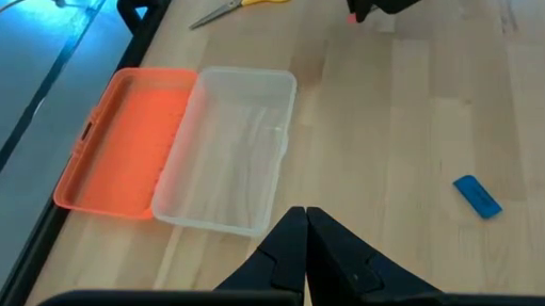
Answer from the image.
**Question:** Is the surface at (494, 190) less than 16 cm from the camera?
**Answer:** No

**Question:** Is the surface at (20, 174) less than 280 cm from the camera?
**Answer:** Yes

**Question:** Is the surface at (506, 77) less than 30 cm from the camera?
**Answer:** No

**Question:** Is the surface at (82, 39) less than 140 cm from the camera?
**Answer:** No

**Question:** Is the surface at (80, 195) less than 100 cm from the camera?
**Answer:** Yes

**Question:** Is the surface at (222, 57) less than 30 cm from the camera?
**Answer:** No

